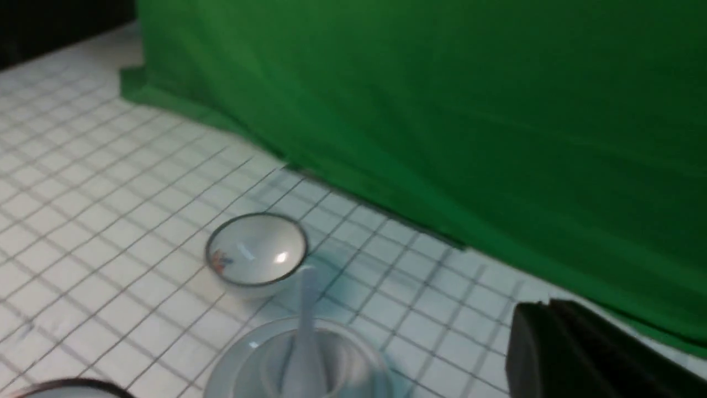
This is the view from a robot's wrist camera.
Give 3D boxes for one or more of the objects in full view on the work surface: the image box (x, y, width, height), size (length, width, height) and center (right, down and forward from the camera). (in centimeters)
white bowl: [205, 213, 103, 86]; [11.2, 10.4, 5.4]; [-11.1, 7.4, 57.1] cm

